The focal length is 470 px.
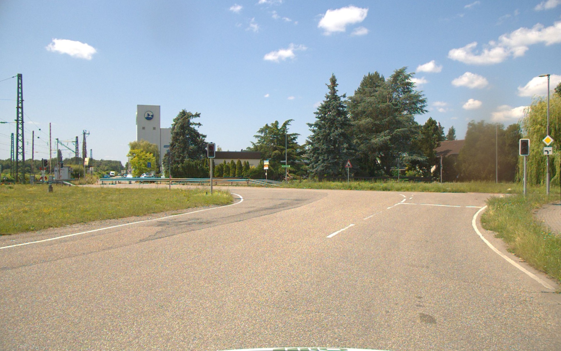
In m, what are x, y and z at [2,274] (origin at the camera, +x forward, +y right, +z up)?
(6.63, -3.97, -1.36)

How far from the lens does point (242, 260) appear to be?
315 inches

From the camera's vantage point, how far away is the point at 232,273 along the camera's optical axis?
699cm

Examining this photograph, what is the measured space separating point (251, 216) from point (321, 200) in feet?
26.4

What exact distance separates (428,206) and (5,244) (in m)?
15.8

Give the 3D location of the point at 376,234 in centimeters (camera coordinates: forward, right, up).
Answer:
(1168, 225, -146)

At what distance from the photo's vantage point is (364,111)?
74.6 m

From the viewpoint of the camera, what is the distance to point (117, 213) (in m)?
15.8

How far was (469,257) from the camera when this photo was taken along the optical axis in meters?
8.80

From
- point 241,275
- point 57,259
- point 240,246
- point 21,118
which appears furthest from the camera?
point 21,118

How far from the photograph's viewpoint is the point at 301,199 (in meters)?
24.6

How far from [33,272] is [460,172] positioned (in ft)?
236

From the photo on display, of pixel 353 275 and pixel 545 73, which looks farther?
pixel 545 73

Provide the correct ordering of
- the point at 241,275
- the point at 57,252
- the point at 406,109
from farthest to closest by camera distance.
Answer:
the point at 406,109
the point at 57,252
the point at 241,275

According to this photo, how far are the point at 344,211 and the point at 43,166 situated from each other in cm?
4143

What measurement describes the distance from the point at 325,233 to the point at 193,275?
5.39 metres

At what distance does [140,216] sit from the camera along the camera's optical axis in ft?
52.4

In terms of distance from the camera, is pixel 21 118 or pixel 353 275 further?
pixel 21 118

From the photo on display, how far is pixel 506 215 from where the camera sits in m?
13.6

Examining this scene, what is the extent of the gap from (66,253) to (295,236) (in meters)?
4.97

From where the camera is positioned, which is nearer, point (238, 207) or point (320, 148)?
point (238, 207)

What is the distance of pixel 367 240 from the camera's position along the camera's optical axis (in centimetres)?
1066

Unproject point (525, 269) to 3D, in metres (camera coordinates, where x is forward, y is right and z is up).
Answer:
(7.81, 3.98, -1.53)
